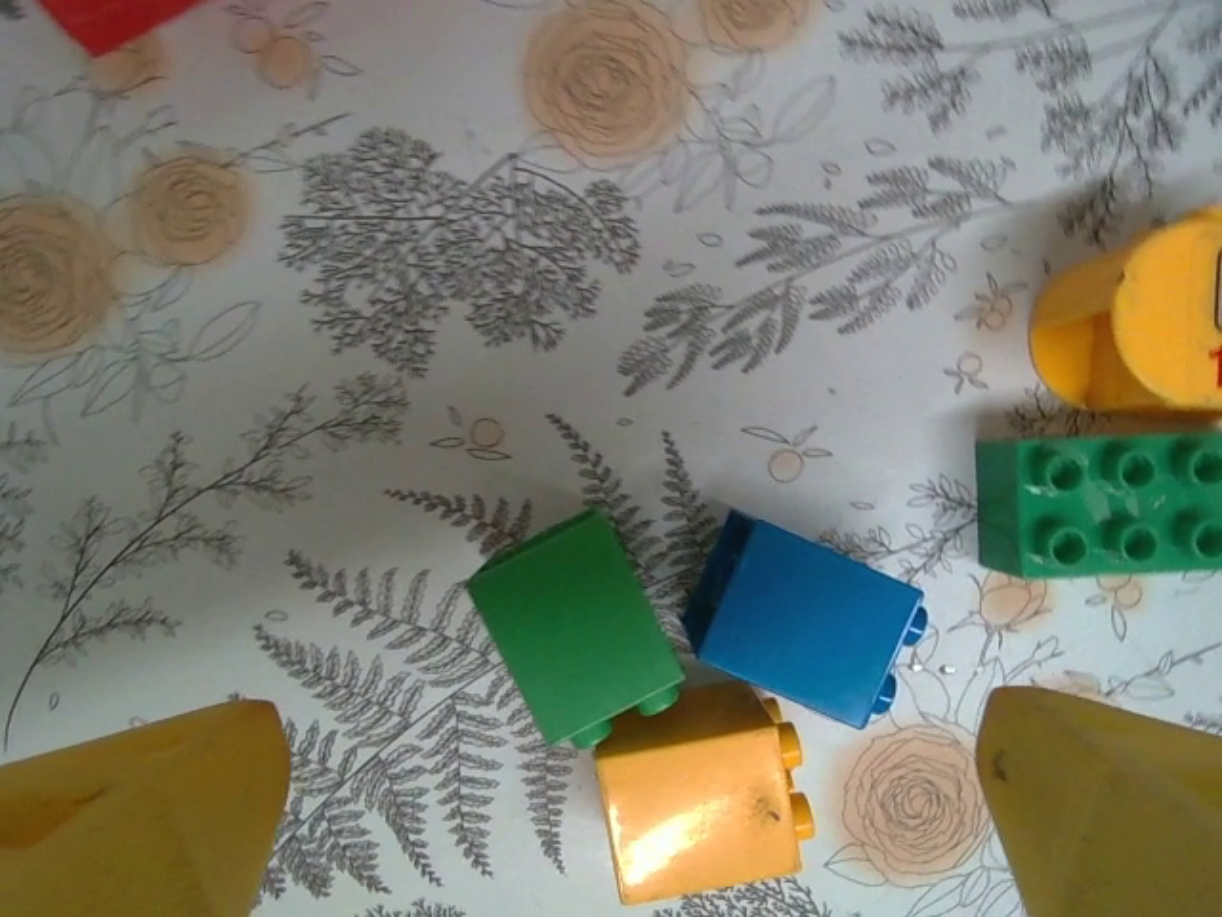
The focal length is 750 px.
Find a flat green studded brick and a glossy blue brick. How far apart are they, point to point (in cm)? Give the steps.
Flat green studded brick: pixel (1104, 501), depth ≈ 16.5 cm
Glossy blue brick: pixel (802, 621), depth ≈ 15.1 cm
Gap in the image plane ≈ 7.5 cm
Depth gap = 16.5 - 15.1 = 1.4 cm
Total distance = sqrt(gap in the image plane^2 + depth gap^2) = sqrt(7.5^2 + 1.4^2) = 7.6 cm
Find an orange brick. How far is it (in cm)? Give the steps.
Pixel: (697, 793)
Edges: (604, 807), (794, 771)
Span in pixels = sqrt((794 - 604)^2 + (807 - 771)^2) = 193 px
True span ≈ 4.0 cm
Depth = focal length * true span / span in pixels = 750 * 4.0 / 193 = 15.5 cm
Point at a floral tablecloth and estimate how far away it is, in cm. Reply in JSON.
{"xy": [382, 287], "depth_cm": 18.1}
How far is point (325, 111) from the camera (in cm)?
18.0
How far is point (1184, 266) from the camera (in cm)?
15.3
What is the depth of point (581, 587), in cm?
15.1
